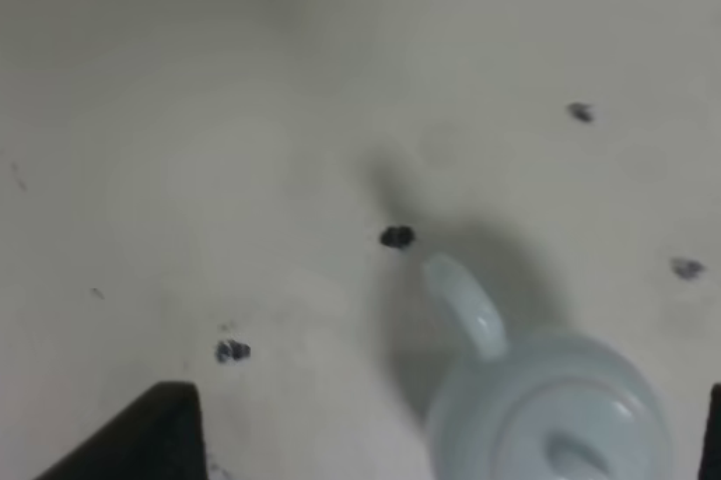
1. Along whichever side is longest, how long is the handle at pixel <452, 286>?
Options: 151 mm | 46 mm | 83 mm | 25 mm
46 mm
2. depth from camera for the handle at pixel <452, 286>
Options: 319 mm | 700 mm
319 mm
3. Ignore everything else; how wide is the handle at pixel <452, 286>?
15 mm
